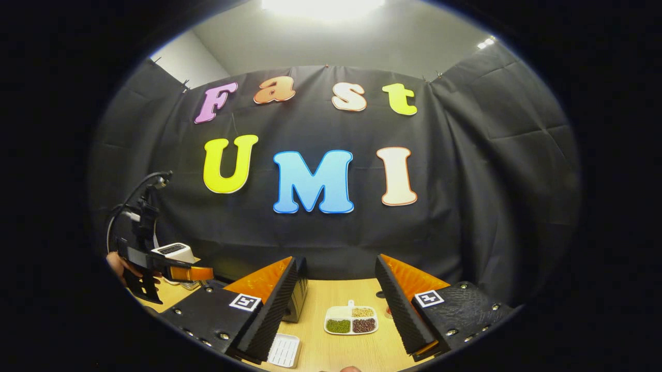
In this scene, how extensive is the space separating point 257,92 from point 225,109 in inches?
8.05

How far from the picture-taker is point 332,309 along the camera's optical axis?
1.300 feet

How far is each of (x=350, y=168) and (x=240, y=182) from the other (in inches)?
19.39

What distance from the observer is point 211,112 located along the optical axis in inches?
25.25

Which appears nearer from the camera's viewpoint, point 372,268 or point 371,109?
point 372,268

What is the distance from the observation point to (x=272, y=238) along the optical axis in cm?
64.7

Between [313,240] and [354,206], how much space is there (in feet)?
0.76

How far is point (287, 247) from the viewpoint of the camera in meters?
0.64

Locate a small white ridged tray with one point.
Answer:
(285, 350)

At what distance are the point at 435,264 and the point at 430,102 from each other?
1004mm

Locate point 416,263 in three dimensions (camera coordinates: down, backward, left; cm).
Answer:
(38.9, -63.1, -39.4)

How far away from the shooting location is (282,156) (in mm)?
676

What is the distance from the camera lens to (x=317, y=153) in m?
0.68

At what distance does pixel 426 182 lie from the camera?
2.214 ft

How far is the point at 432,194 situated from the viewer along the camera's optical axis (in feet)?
2.20

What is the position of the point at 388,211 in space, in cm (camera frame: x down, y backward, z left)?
(10.1, -66.3, -23.8)
